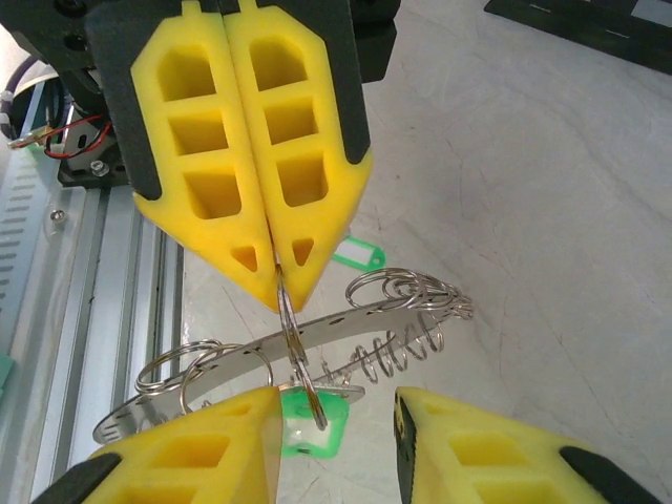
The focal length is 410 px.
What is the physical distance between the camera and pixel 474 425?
7.1cm

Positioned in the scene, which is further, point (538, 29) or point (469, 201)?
point (538, 29)

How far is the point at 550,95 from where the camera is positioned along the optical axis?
0.399m

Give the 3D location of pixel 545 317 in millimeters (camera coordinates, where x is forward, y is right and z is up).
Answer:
(286, 150, -45)

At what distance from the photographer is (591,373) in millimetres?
267

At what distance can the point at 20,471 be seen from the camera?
0.773 ft

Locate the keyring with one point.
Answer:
[336,316]

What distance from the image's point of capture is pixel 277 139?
9.2cm

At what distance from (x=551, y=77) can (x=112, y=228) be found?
0.432 m

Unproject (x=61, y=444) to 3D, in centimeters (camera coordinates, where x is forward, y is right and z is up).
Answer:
(24.4, -16.1, -11.4)

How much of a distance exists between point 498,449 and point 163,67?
95 mm

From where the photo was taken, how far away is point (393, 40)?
13.2cm

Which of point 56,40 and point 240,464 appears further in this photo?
point 56,40

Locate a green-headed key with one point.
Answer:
[310, 435]

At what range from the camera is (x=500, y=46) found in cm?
43.5

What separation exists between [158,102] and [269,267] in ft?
0.132

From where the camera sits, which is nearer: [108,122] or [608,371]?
[608,371]

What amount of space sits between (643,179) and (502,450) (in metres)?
0.379

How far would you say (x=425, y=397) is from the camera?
83 millimetres
